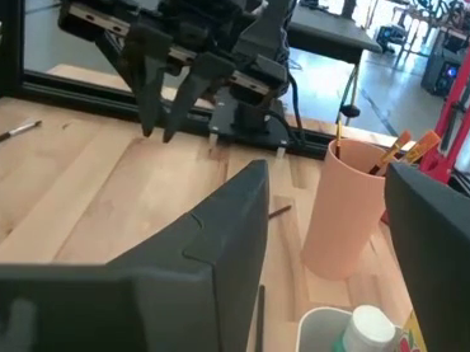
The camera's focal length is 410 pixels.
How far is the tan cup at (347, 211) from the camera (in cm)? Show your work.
Real size ≈ 14.4 cm
Opposite edges: (331, 278), (364, 142)
Size in the image = √((364 − 331)² + (278 − 142)²) = 140 px
Depth = focal length × real size / size in the image = 410 × 14.4 / 140 = 42.2 cm
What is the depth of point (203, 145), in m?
0.616
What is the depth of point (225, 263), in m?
0.066
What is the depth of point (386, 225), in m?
0.546
